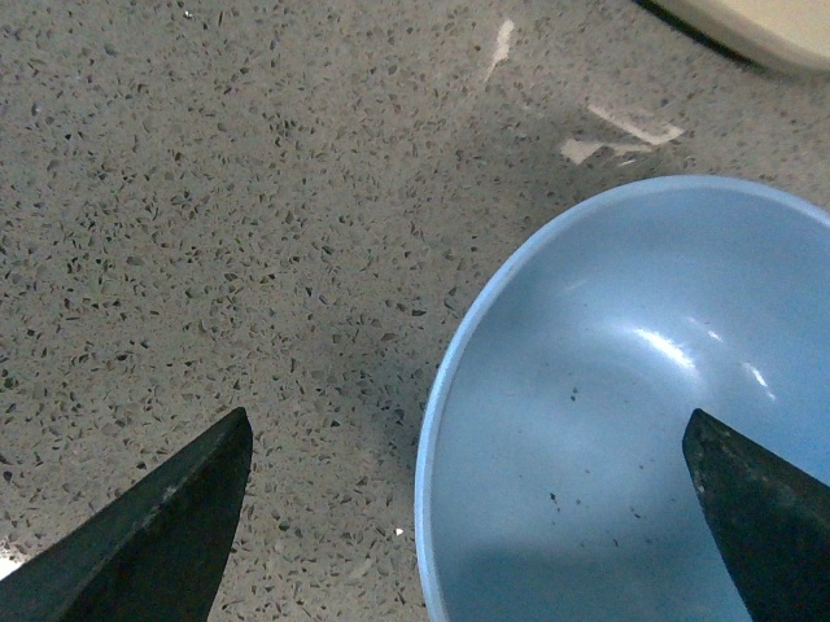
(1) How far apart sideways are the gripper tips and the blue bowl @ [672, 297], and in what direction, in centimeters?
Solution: right by 7cm
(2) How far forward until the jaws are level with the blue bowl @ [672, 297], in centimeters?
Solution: 6cm
